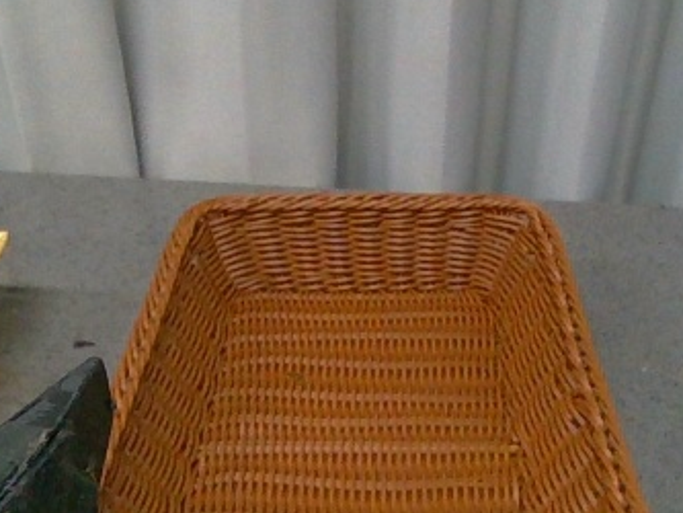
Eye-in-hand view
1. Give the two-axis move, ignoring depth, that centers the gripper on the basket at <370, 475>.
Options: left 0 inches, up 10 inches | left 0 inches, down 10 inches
left 0 inches, down 10 inches
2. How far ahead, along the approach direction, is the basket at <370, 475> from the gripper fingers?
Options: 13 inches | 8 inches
8 inches
